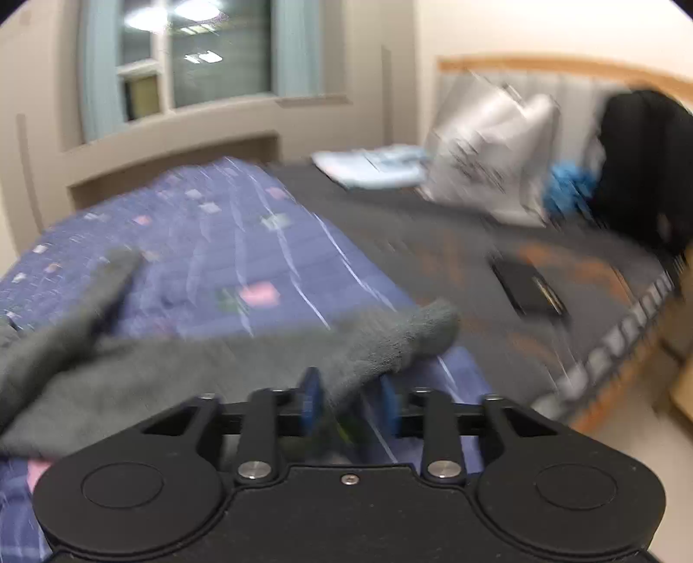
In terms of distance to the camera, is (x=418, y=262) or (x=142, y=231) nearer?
(x=418, y=262)

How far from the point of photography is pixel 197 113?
1451 mm

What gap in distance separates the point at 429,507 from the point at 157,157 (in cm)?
207.6

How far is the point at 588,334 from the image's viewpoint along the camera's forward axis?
310 mm

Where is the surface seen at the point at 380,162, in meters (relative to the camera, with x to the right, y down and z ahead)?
(0.107, -0.503, 1.125)

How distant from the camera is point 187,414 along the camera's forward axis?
0.080 m

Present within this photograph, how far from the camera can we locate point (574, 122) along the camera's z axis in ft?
2.799

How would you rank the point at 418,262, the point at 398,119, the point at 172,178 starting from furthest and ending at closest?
the point at 398,119
the point at 172,178
the point at 418,262

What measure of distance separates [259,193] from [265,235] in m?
0.287

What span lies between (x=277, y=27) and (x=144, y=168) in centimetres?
136.0

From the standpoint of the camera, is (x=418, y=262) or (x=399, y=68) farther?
(x=399, y=68)

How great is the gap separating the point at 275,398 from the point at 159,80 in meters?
2.655

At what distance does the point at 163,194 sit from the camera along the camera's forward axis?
3.100 feet

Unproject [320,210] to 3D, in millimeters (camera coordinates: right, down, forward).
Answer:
(-69, -199, 719)

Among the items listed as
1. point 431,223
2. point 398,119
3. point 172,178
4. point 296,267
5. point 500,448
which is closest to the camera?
point 500,448

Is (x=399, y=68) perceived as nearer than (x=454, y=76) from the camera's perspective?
No

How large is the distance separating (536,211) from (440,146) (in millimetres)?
272

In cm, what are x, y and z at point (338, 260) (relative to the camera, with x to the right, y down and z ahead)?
(-1.5, -4.7, 40.9)

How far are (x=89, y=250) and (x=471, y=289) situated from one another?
0.817 m

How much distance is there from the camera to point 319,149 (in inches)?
73.46

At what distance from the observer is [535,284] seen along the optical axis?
38.7 centimetres

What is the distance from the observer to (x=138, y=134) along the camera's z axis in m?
1.347

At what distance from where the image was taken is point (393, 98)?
1.877 meters
